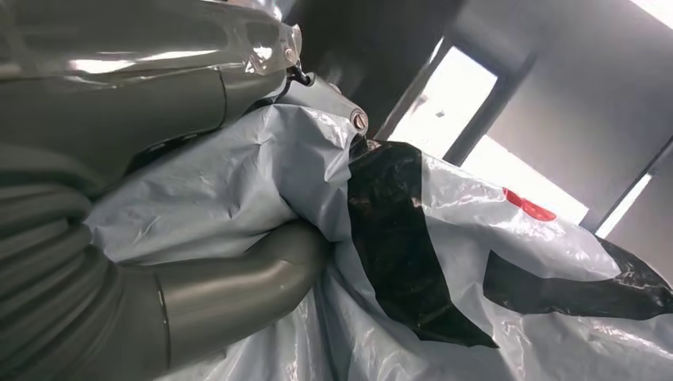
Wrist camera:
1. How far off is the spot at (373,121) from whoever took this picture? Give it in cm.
35 cm.
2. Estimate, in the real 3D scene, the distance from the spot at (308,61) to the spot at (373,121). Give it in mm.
91 mm.
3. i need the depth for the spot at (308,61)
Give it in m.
0.35 m.
